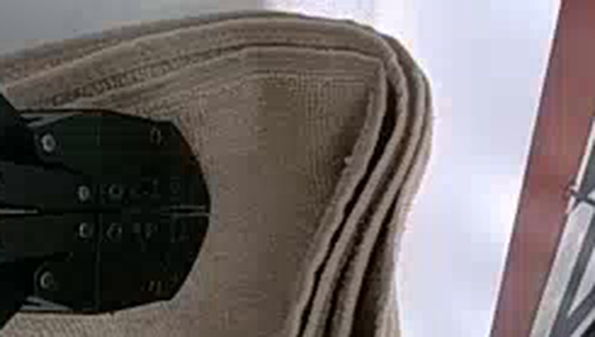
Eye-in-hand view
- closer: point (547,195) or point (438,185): Point (438,185).
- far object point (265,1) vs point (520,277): Point (520,277).
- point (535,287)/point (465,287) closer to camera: Point (465,287).
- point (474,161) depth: 15.1 in.
